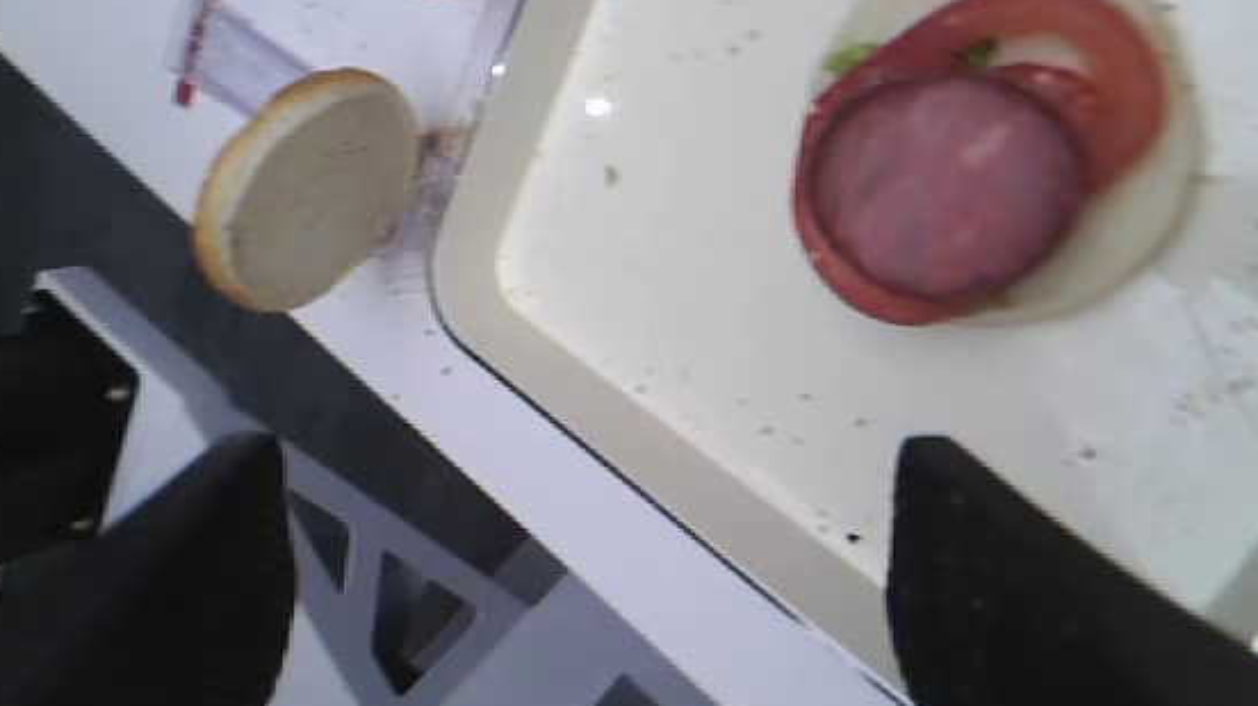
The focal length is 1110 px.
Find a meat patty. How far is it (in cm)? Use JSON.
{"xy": [946, 190], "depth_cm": 25.5}
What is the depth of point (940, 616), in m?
0.106
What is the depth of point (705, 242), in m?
0.338
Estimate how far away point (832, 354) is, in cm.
31.7
